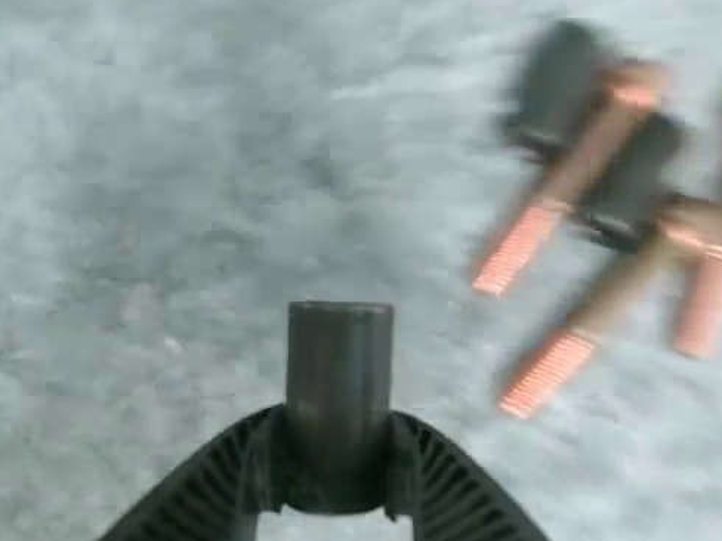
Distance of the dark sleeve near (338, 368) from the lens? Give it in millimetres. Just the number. 115
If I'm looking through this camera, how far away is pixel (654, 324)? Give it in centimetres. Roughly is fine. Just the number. 18
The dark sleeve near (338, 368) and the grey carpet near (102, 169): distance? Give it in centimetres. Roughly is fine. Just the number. 10
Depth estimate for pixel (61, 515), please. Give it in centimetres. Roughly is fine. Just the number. 16
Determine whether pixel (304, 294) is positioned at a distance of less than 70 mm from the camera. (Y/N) N
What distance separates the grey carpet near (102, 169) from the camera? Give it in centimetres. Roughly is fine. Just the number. 17
